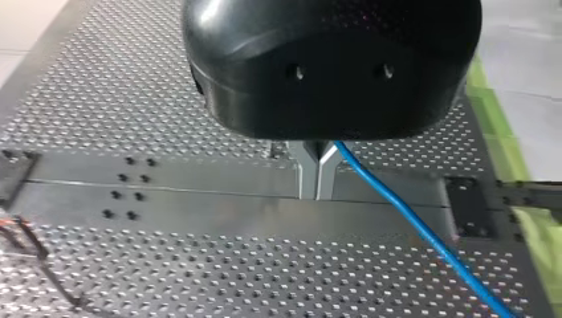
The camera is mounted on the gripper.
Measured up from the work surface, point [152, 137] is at 0.0 cm.
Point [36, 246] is 13.0 cm above the work surface.
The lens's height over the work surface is 44.3 cm.
